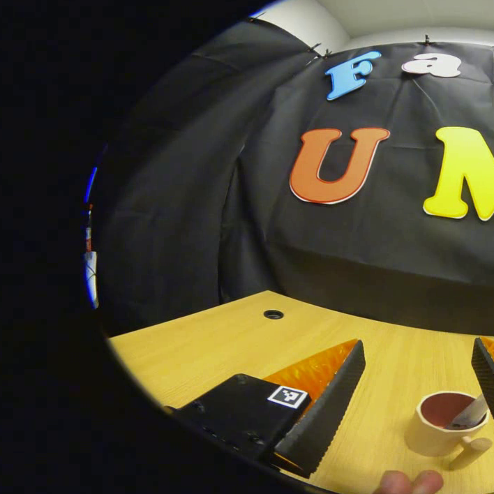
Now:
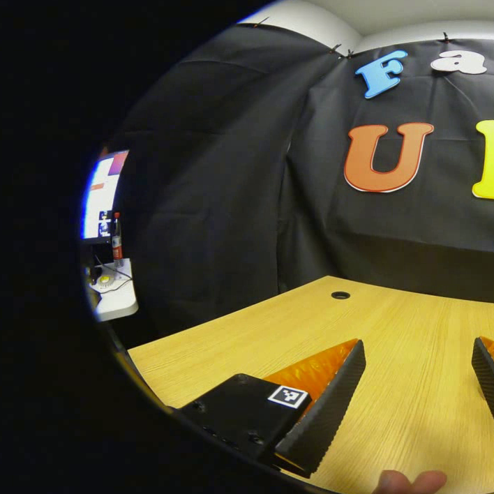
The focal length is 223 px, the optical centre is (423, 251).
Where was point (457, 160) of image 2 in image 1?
[410, 170]
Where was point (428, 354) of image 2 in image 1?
hidden
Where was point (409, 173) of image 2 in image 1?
[355, 183]
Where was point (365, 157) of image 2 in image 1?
[313, 163]
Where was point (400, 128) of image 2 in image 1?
[354, 132]
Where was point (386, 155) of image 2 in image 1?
[335, 163]
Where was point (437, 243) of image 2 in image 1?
[379, 264]
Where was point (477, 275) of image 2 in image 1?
[423, 302]
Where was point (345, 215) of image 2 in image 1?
[286, 226]
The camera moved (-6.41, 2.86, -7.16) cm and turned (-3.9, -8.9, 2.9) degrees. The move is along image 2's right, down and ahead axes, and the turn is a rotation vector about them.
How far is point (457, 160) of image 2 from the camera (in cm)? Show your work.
Match in image 1: (410, 170)
Lens distortion: too large to triangulate
Depth by eye: about 59.9 cm
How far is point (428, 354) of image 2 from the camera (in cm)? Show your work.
Match in image 1: hidden, so can't triangulate
Depth by eye: about 32.7 cm
